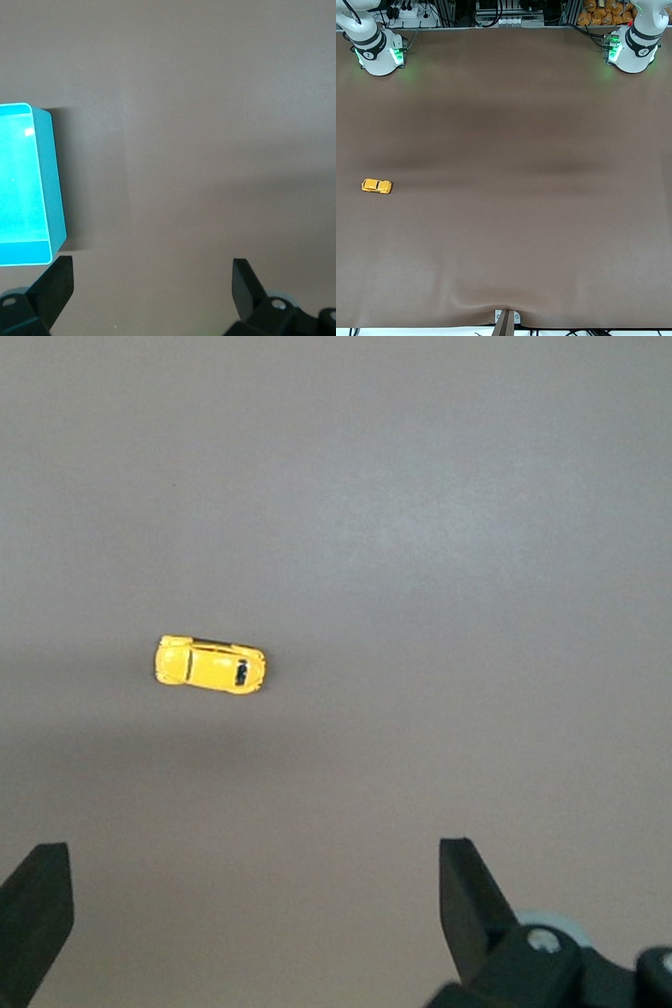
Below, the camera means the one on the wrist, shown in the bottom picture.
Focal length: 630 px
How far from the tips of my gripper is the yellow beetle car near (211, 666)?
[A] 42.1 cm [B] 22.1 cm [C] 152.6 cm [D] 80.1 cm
A
